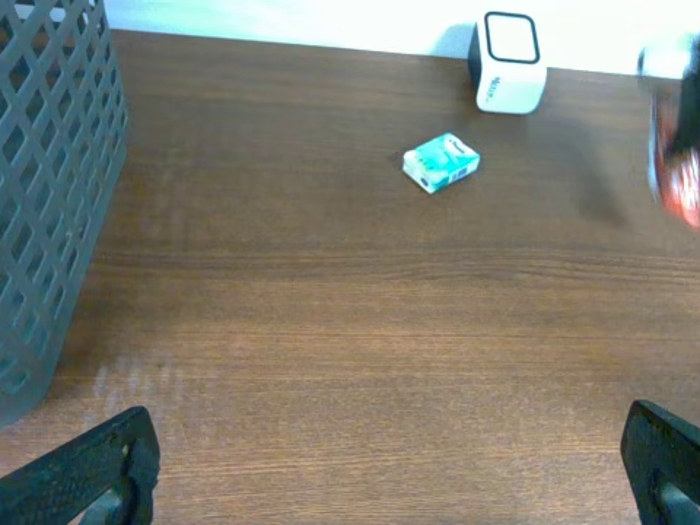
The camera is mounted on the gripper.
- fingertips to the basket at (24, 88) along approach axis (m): 0.224
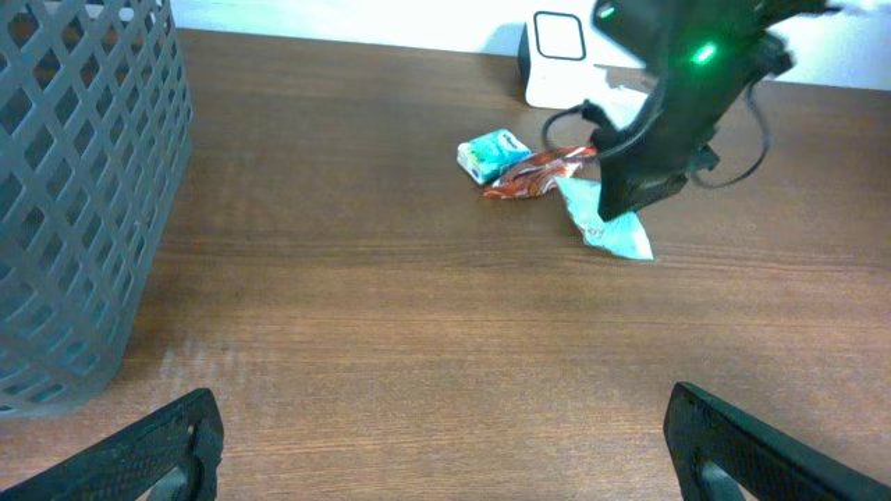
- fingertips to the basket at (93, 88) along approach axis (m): 0.221
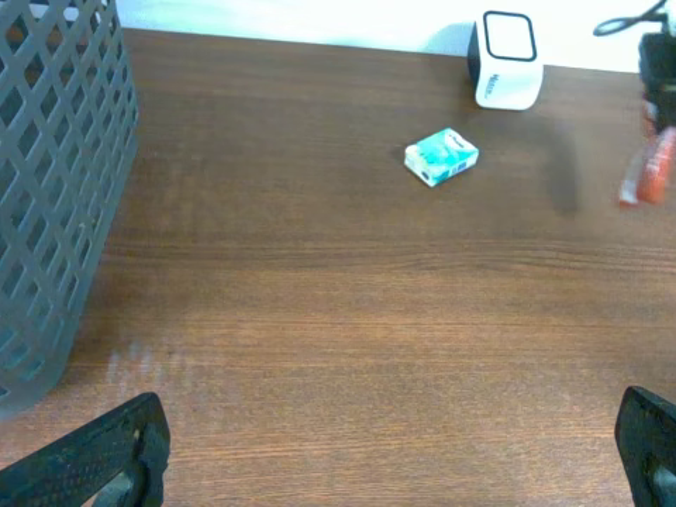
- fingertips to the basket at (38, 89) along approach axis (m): 0.222
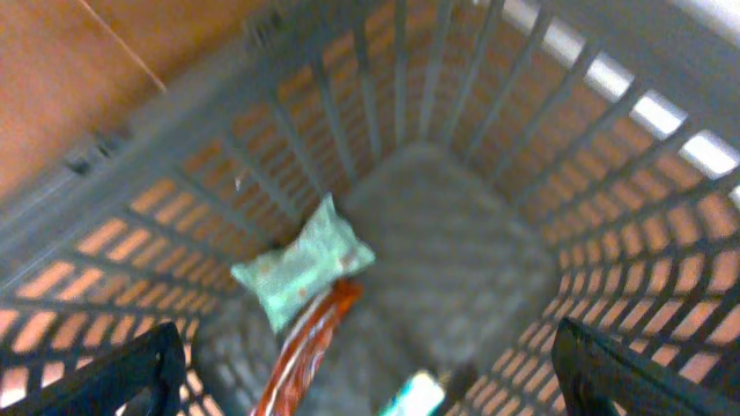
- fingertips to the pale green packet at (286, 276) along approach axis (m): 0.225
